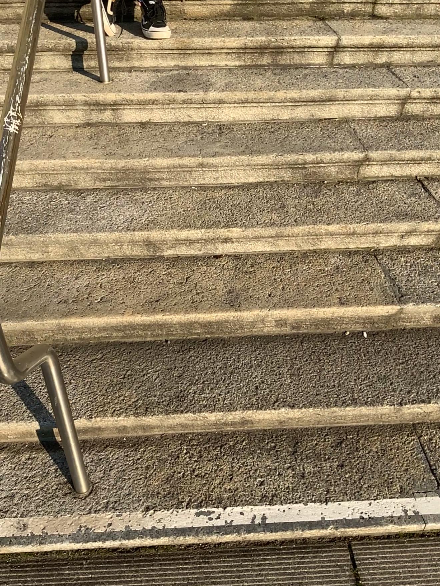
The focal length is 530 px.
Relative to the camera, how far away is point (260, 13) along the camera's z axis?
8.48 feet

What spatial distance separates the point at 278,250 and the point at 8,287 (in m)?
0.98

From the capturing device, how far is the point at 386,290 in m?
1.86

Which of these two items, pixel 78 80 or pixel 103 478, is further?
pixel 78 80

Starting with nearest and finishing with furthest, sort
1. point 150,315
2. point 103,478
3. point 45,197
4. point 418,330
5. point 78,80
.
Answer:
point 103,478 → point 150,315 → point 418,330 → point 45,197 → point 78,80

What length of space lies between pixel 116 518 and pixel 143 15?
2082 millimetres

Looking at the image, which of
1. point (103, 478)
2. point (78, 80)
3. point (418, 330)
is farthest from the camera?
point (78, 80)

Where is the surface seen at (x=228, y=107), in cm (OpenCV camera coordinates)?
(4, -78, 222)

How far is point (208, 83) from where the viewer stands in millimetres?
2336

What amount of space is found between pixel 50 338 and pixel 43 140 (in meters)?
0.88

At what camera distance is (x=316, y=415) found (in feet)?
5.39

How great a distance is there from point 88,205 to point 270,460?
1.14 m

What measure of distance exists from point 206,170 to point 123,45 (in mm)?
794

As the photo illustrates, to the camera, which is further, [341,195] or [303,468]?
[341,195]

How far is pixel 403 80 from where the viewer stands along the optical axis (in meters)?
2.39

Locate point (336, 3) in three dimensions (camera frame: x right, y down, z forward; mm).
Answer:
(574, -1433, 2603)

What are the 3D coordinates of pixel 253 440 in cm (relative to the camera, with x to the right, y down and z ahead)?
(11, 47, 168)

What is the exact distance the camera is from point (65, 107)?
2.25 m

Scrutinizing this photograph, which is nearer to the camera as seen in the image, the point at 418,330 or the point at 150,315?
the point at 150,315

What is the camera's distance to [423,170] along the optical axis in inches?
85.3

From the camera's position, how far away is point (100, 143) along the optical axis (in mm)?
2153

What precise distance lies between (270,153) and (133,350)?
97 cm

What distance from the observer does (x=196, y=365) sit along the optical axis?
1.75 meters
